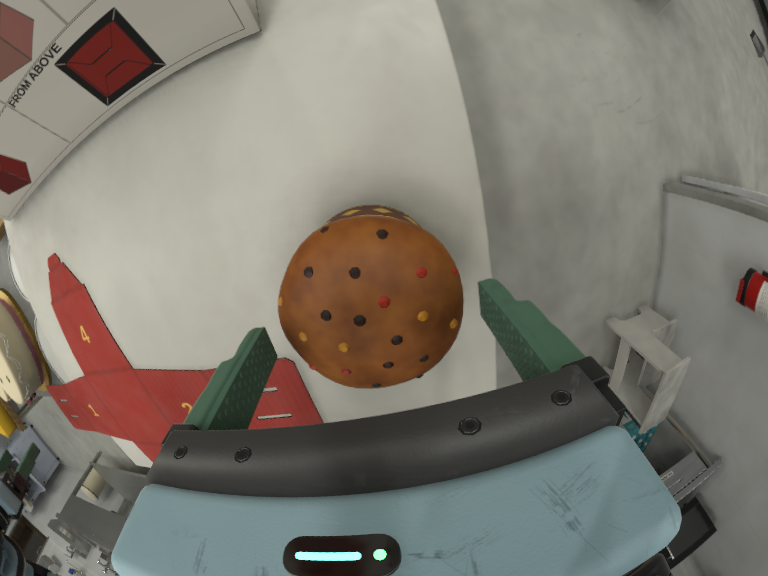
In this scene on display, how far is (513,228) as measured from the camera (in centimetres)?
107.8

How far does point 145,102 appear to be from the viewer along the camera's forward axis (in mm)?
159

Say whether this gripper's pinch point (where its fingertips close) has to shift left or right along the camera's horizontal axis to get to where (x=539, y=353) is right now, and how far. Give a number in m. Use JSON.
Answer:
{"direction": "right", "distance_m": 0.056}

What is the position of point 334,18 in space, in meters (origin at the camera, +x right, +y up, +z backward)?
(-0.034, 0.187, -0.150)

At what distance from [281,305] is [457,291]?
0.291 ft

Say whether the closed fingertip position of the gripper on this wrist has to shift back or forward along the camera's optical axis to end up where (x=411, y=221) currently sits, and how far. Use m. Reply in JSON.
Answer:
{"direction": "forward", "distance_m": 0.023}

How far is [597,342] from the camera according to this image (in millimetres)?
1322

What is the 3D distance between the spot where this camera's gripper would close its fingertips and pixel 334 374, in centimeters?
3.6

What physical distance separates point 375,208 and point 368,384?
105 millimetres

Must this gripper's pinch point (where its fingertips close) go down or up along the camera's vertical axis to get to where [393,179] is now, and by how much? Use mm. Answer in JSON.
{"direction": "up", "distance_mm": 92}

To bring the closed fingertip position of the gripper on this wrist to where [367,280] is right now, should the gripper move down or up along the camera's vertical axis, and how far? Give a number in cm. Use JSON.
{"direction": "up", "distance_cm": 2.0}

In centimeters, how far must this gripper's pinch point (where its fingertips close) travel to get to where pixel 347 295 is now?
2.5

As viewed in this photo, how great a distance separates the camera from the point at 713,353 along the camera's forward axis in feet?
2.63

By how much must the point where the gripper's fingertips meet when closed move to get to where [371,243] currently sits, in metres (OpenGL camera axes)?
(0.001, 0.037, 0.019)

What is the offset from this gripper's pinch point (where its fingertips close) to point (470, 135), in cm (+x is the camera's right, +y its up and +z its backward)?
(6.7, 12.4, -3.7)

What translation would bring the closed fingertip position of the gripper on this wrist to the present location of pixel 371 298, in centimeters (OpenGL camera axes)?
(0.1, 1.3, 1.9)

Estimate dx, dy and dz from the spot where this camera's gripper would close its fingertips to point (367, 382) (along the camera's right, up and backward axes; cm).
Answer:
(-0.3, -3.4, -0.7)

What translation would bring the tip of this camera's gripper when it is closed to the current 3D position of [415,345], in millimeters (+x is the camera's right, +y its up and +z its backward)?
(21, -11, 7)

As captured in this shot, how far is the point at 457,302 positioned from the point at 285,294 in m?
0.09

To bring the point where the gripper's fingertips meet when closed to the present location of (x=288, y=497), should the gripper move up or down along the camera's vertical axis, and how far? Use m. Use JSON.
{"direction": "down", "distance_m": 0.023}
